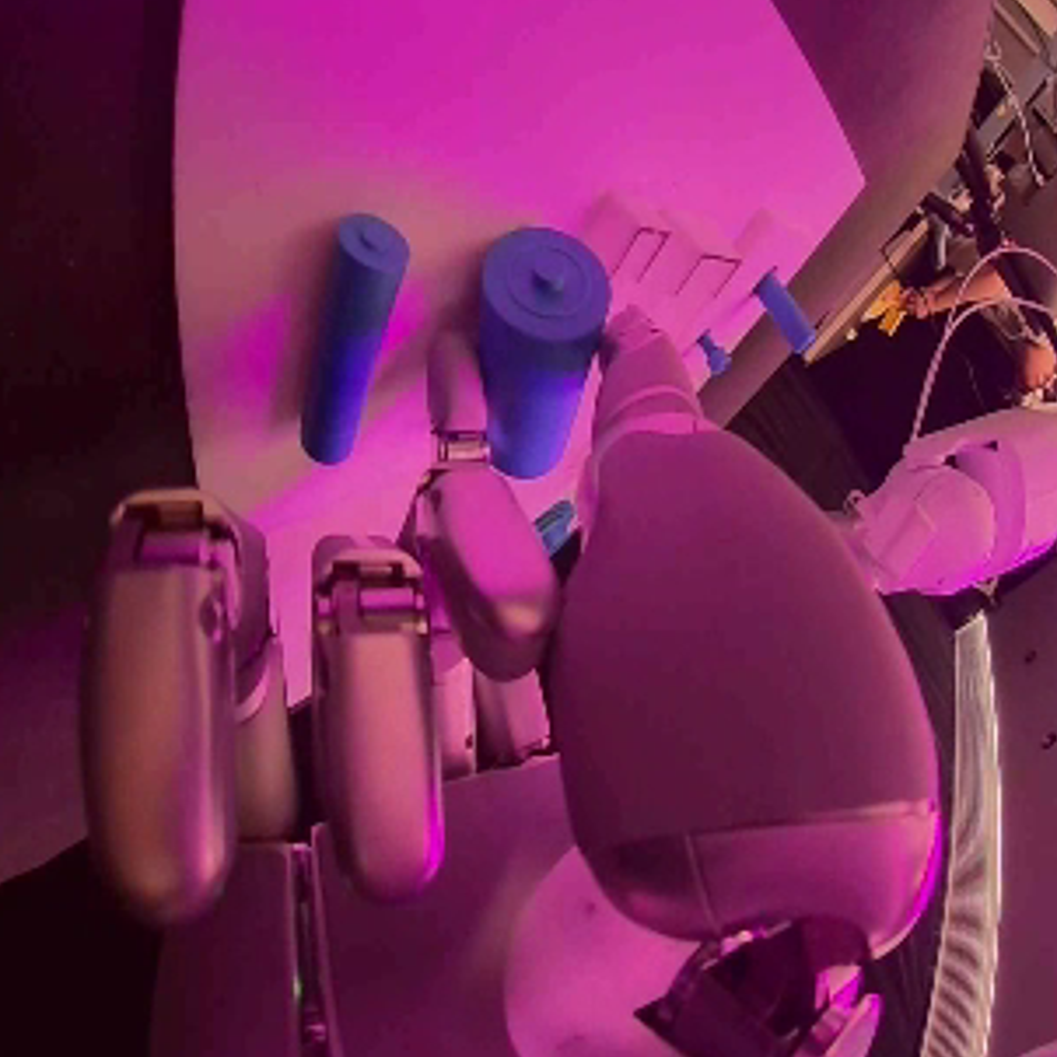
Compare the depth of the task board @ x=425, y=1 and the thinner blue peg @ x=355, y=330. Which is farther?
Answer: The thinner blue peg
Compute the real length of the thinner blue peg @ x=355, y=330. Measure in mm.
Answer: 50 mm
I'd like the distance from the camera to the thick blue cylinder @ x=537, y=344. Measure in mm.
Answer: 108 mm
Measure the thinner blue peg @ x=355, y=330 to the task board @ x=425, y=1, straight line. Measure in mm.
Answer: 49 mm
